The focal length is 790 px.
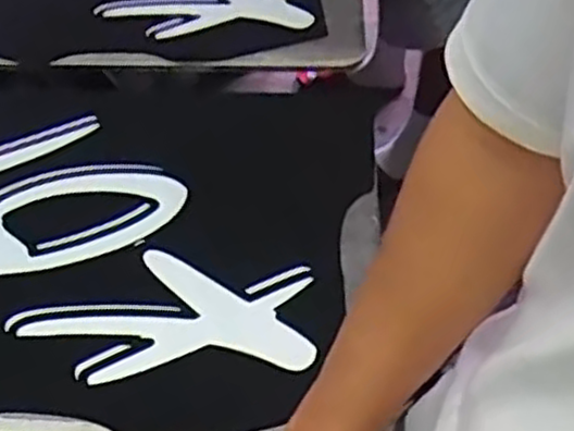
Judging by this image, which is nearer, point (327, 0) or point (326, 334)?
point (326, 334)

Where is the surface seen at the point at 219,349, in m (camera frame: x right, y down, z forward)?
(-0.055, 0.108, 0.629)

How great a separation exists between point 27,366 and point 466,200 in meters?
0.376

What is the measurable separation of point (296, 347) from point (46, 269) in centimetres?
23.5

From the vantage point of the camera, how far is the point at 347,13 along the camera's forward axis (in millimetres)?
913

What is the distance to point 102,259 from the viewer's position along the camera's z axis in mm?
698

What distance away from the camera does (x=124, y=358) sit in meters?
0.621

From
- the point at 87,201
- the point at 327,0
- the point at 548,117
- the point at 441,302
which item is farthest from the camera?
the point at 327,0

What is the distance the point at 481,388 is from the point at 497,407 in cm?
2.3

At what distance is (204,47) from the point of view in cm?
89.6

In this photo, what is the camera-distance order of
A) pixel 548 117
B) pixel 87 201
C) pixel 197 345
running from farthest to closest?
1. pixel 87 201
2. pixel 197 345
3. pixel 548 117

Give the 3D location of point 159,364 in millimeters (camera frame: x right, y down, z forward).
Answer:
(-102, 119, 621)

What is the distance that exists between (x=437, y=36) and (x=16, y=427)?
1.122 metres

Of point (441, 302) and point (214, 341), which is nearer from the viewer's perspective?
point (441, 302)

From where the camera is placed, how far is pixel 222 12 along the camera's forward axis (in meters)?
0.930

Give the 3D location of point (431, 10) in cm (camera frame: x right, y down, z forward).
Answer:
(24.8, -35.7, 146.2)

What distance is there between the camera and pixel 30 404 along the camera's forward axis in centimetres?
59.6

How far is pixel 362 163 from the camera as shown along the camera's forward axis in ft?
3.796

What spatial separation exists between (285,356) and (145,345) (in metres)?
0.114

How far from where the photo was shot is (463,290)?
45.1 centimetres

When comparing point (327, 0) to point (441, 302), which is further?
point (327, 0)

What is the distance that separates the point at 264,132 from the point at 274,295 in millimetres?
398

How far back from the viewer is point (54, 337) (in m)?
0.635
